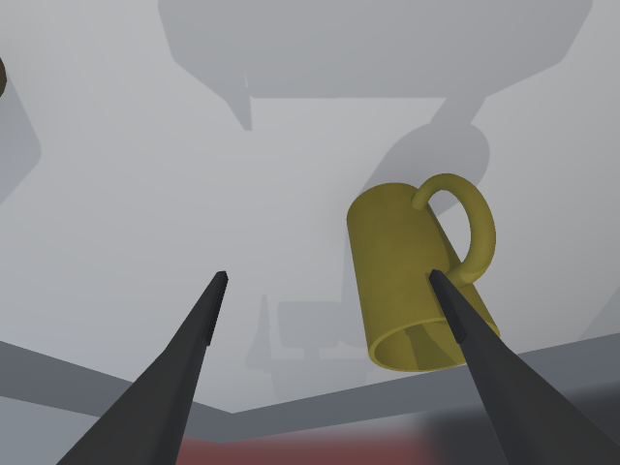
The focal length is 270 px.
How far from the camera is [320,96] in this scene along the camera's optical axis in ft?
0.526

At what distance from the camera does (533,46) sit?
144 millimetres

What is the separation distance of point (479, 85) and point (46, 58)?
24.4 cm

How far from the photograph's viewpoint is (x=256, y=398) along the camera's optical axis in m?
0.560

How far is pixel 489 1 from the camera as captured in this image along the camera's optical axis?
0.131m

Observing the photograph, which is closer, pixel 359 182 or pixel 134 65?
pixel 134 65

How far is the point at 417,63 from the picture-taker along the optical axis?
149 mm

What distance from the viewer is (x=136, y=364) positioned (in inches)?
17.03

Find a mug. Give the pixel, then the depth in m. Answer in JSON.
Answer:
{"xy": [405, 264], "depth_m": 0.146}

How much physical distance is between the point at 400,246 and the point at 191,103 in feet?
0.499

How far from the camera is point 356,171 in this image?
196mm

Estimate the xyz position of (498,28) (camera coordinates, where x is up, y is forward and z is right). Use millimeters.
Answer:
(106, 139, 98)

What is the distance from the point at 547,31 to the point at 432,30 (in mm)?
61

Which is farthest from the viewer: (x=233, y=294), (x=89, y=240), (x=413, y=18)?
(x=233, y=294)

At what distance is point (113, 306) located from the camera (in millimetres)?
315

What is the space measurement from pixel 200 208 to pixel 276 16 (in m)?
0.142

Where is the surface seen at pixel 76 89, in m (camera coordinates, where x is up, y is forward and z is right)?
(0.084, 0.157, -0.137)

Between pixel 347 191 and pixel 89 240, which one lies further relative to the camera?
pixel 89 240
